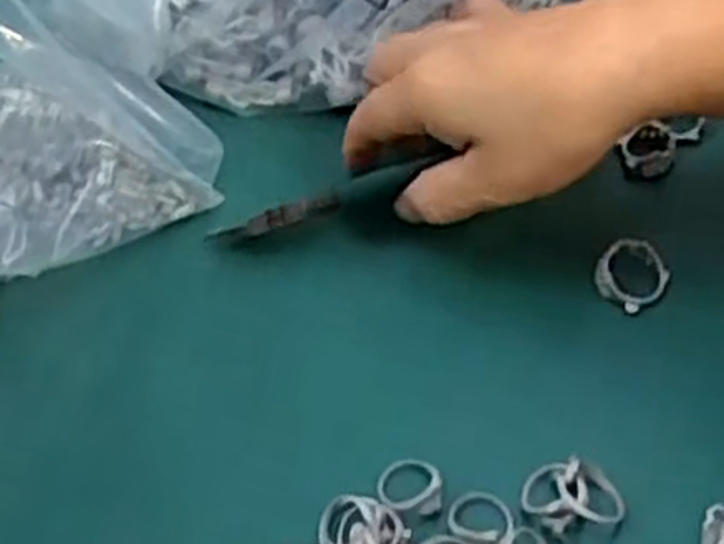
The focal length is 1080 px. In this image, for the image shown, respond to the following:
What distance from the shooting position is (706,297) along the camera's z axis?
1.389 ft

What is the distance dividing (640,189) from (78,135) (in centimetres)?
24.2

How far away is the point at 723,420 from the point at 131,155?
0.853 ft

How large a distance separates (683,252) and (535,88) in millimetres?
106

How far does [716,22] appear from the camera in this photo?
1.155 ft

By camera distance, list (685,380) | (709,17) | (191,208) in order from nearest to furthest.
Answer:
(709,17), (685,380), (191,208)

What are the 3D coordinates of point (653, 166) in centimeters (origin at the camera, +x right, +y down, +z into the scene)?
(12.1, -4.4, 45.8)

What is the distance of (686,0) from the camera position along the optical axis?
36.0cm

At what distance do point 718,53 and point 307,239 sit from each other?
17.4 centimetres

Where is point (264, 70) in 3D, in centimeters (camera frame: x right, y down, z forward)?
(-4.6, -9.5, 50.2)

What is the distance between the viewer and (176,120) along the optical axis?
1.504 ft

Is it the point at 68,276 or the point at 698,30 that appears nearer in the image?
the point at 698,30

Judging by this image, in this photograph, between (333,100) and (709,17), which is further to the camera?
(333,100)

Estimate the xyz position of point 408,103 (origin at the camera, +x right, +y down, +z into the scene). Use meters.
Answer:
(0.017, -0.062, 0.397)

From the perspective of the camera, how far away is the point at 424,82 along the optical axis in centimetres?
39.2

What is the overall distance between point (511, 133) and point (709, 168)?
0.398ft

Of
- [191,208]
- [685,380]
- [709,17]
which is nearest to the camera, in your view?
[709,17]

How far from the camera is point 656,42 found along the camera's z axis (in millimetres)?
357

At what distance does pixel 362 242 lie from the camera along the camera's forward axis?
1.452ft

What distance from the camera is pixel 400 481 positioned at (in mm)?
386

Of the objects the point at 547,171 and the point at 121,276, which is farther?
the point at 121,276

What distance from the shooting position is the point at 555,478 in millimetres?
374

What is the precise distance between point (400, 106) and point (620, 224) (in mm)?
110
